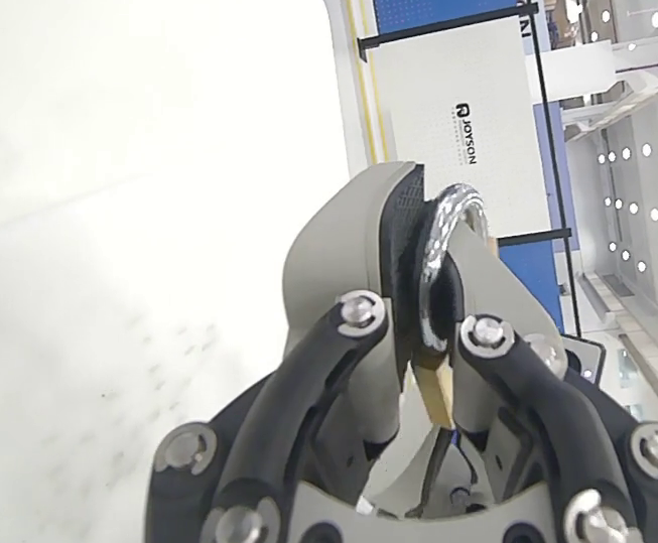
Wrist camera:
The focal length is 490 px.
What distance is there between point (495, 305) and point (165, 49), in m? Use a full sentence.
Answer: Taking depth into account, point (495, 305) and point (165, 49) are 0.291m apart.
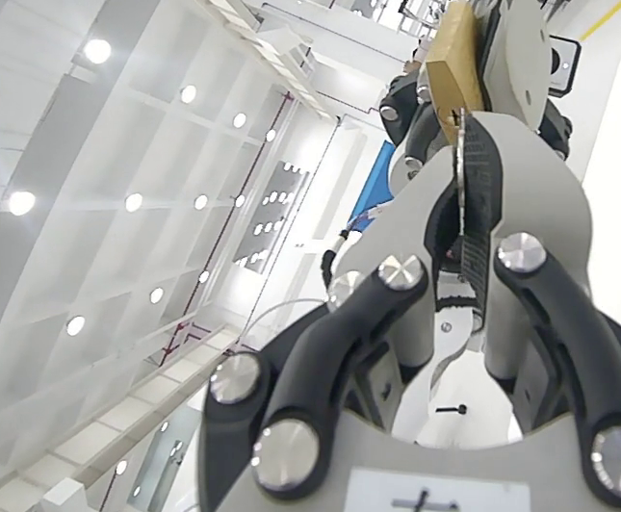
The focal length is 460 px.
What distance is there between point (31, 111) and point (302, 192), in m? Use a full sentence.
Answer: Taking depth into account, point (31, 111) and point (302, 192) are 3.600m apart.
